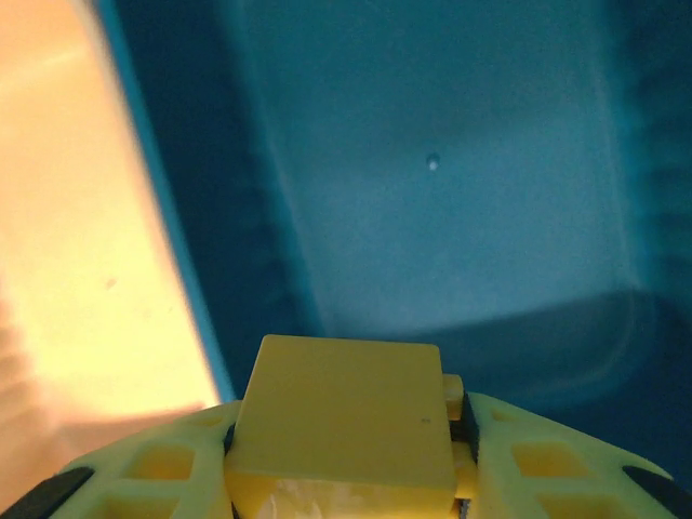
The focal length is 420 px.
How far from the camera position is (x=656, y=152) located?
0.472ft

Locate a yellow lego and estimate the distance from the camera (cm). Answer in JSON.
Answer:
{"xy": [344, 415], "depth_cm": 7.2}

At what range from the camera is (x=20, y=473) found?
0.709 feet

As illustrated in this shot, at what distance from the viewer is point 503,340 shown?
0.176 meters

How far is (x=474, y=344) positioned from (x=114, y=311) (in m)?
0.176

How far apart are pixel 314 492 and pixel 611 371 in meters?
0.150

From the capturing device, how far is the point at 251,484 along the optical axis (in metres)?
0.065

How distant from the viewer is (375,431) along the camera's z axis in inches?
2.74

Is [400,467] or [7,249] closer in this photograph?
[400,467]

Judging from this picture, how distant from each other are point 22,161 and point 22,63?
46 millimetres

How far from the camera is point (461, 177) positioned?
168mm

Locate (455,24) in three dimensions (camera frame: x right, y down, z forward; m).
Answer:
(0.041, -0.090, 0.158)

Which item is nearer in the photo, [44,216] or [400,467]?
[400,467]

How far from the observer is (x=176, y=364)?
0.211m

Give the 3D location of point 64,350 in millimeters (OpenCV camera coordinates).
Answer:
(-152, 47, 225)

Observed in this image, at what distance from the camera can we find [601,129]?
0.153 metres
